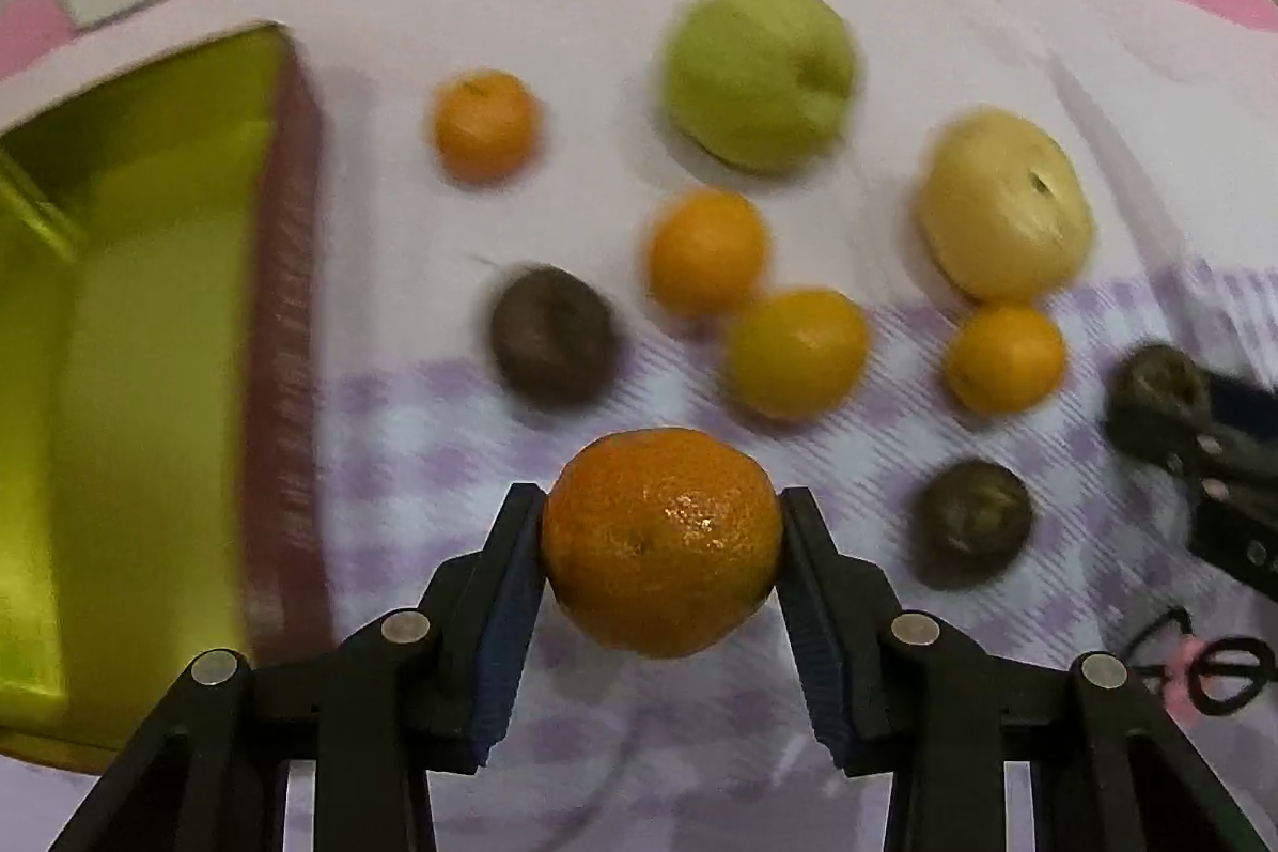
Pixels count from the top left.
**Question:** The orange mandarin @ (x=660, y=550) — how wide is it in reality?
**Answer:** about 4.0 cm

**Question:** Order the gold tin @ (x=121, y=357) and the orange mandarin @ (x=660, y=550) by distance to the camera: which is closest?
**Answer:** the orange mandarin

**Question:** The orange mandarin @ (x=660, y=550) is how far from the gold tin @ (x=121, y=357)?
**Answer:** about 21.2 cm

